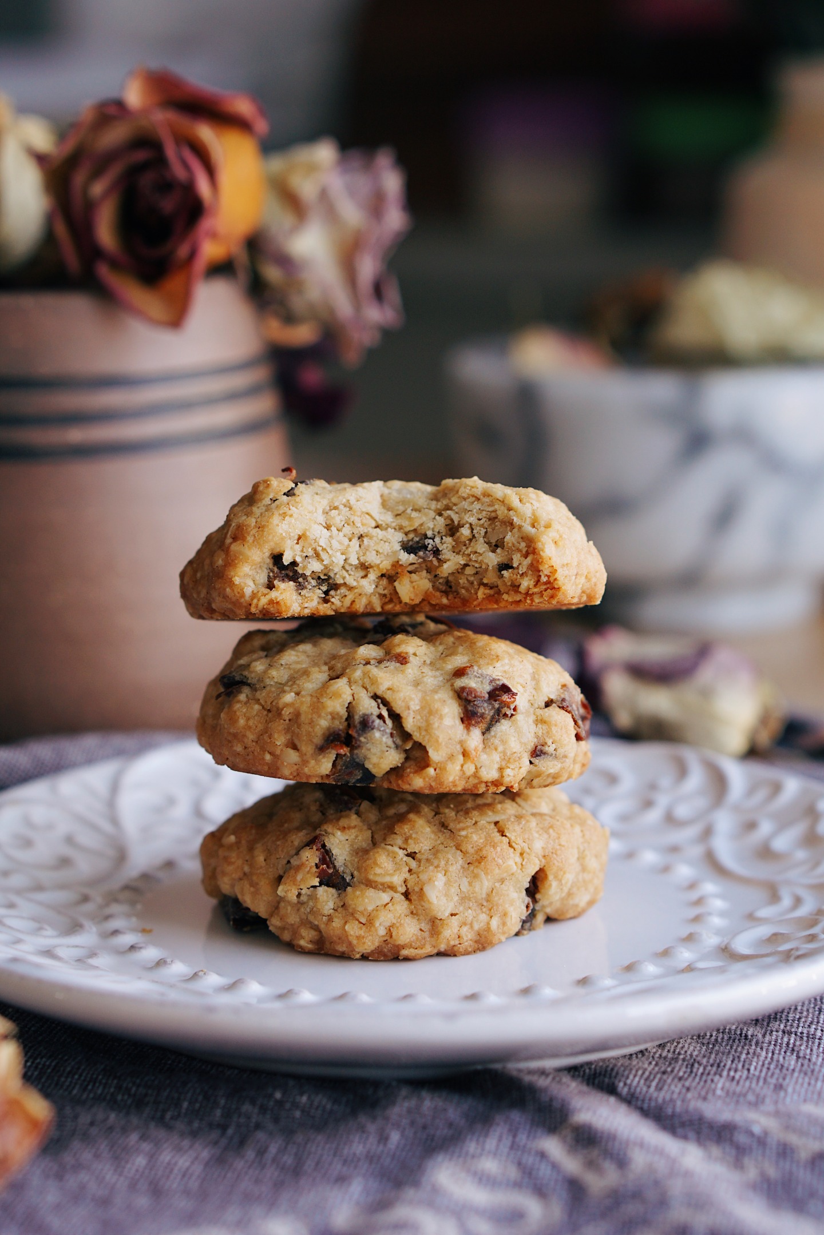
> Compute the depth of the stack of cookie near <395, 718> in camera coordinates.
About 31.2 cm.
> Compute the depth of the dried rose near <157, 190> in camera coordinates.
About 39.9 cm.
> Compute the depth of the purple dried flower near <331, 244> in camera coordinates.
About 44.8 cm.
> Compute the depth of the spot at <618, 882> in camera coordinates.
About 34.6 cm.
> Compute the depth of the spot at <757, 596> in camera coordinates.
About 57.2 cm.
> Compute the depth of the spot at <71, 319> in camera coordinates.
About 40.9 cm.
